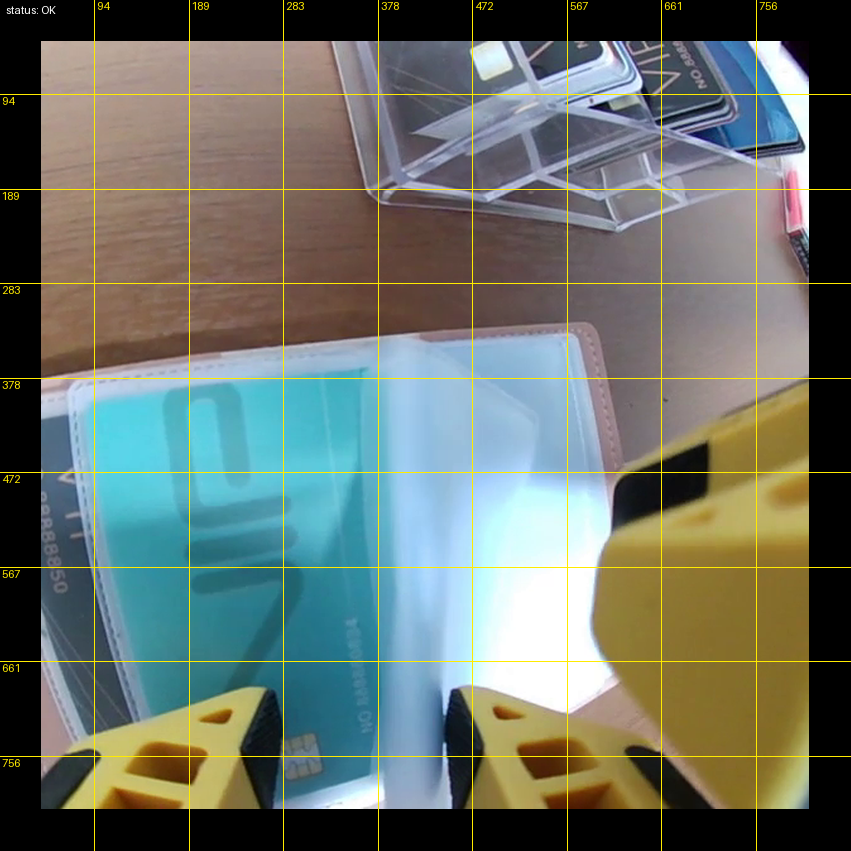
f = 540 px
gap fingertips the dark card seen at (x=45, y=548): 68mm
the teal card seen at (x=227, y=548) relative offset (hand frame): 28mm left; 24mm up; 16mm forward
